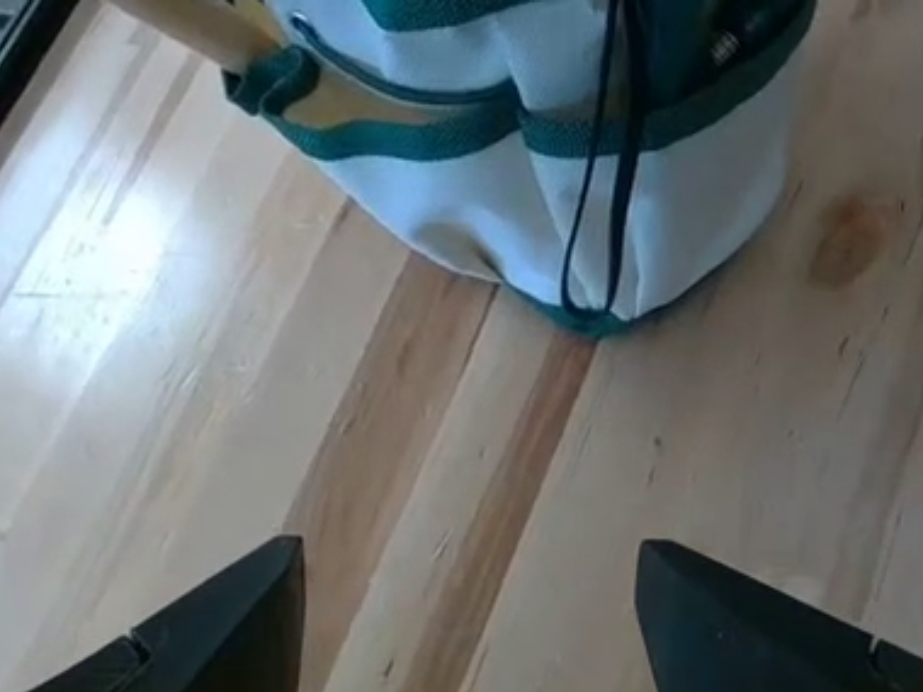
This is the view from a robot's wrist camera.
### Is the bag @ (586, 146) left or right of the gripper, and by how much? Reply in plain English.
I need to move sideways to line up with the bag @ (586, 146), and the move is 1.4 in right.

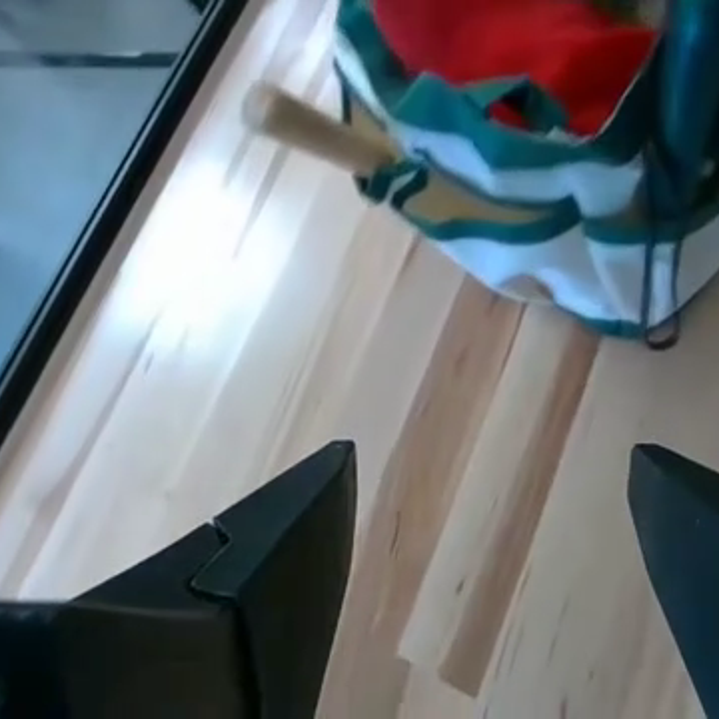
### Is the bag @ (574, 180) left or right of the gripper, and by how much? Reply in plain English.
I need to move sideways to line up with the bag @ (574, 180), and the move is 1.5 in right.

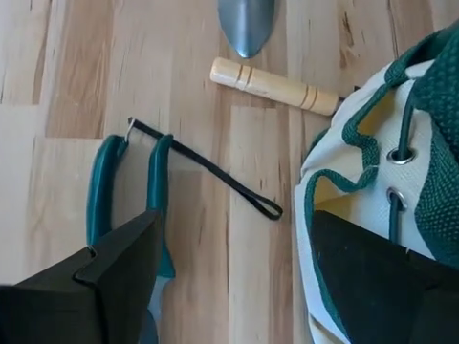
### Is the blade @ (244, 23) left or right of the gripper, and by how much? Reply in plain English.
I need to move sideways to line up with the blade @ (244, 23), and the move is 0.6 in right.

